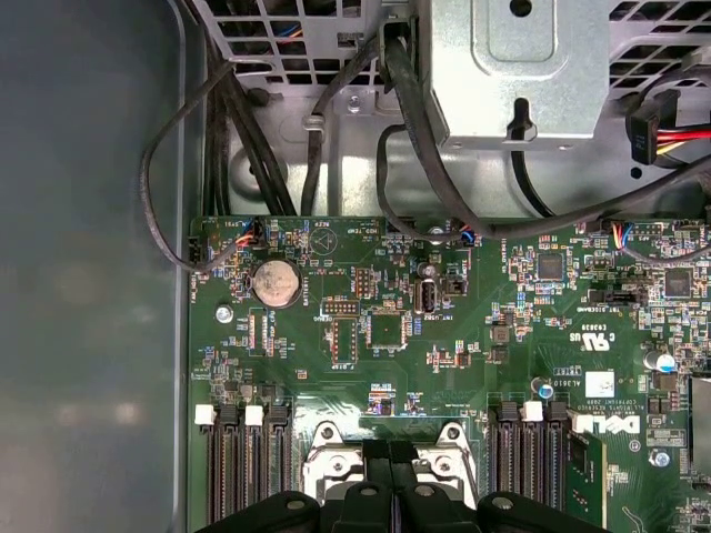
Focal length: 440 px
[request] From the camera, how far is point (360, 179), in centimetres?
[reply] Approx. 21.3 centimetres.
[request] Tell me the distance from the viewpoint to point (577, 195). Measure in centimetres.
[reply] Approx. 21.2 centimetres.
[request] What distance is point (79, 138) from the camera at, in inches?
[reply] Approx. 4.9 inches.
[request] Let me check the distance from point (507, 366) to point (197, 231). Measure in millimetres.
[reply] Approx. 152 millimetres.
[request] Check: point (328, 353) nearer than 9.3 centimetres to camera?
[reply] Nope.
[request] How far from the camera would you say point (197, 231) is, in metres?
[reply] Approx. 0.198 metres.
